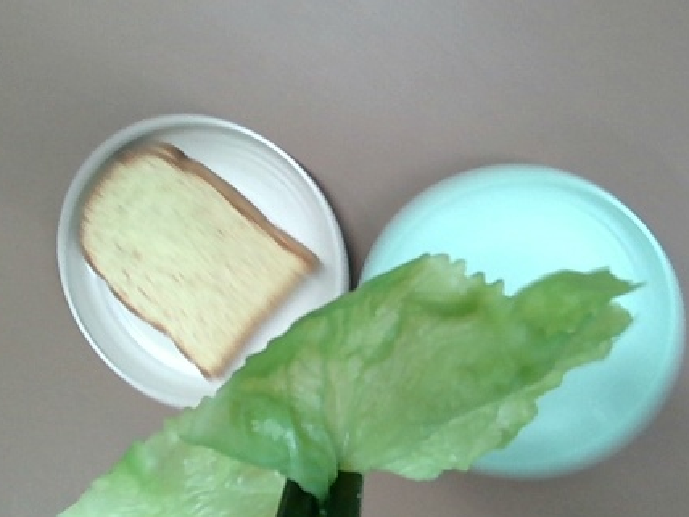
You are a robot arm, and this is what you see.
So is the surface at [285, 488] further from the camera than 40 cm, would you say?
No
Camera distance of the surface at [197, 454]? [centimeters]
14.9
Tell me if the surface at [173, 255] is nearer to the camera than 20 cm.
No
